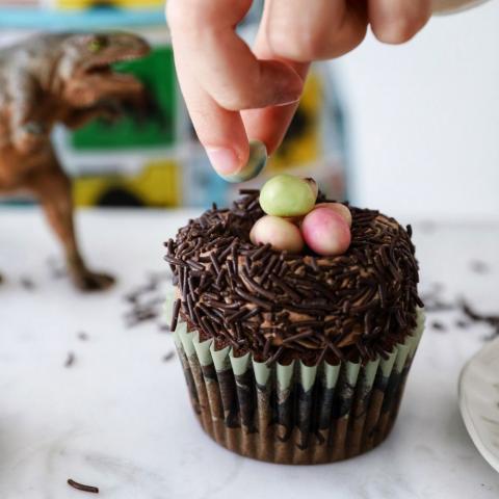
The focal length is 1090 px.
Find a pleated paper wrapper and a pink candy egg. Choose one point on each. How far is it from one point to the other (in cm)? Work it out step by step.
Pleated paper wrapper: at (293, 401), depth: about 30.3 cm
Pink candy egg: at (277, 234), depth: about 29.7 cm
Difference in the image plane: about 4.7 cm
Depth difference = 30.3 - 29.7 = 0.6 cm
Straight-line distance = sqrt(difference in the image plane^2 + depth difference^2) = sqrt(4.7^2 + 0.6^2) = 4.7 cm
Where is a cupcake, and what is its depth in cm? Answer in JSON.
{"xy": [294, 334], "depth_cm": 28.9}
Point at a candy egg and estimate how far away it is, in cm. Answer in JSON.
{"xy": [288, 195], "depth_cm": 30.3}
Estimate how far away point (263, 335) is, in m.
0.29
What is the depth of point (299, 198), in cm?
30.3
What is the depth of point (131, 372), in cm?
36.0
